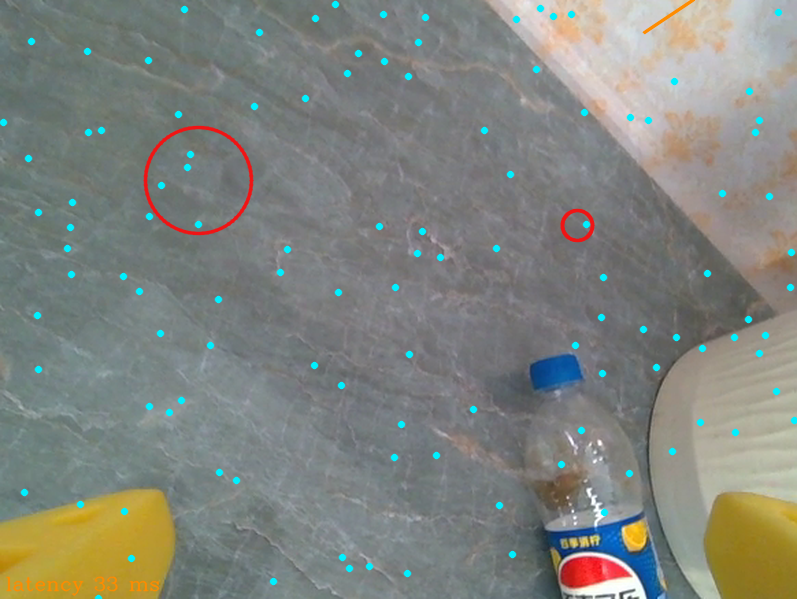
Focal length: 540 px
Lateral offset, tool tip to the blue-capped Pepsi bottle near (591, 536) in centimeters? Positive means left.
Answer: -8.3
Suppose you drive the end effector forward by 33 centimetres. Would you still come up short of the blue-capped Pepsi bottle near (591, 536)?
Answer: No.
